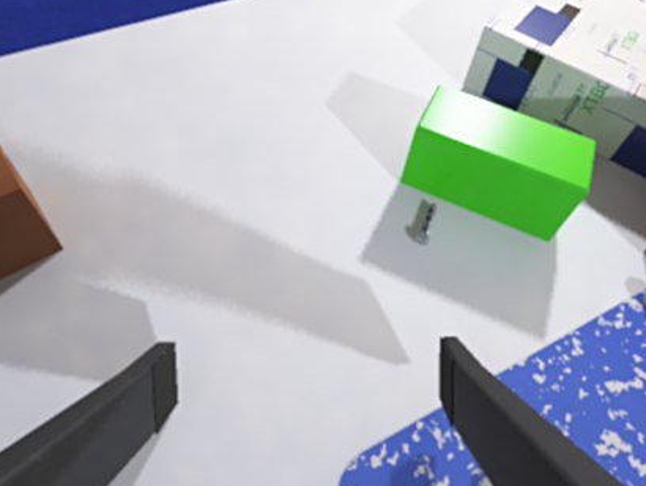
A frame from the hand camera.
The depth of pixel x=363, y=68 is 24 cm.
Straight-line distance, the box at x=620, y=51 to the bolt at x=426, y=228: 13 cm.
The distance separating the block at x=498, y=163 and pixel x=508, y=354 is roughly 7 cm.
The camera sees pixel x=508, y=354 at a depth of 16 cm.
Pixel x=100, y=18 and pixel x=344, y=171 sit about 135 cm from each other.
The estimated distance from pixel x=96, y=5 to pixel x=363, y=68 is 136 cm.
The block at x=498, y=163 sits 17 cm from the camera.
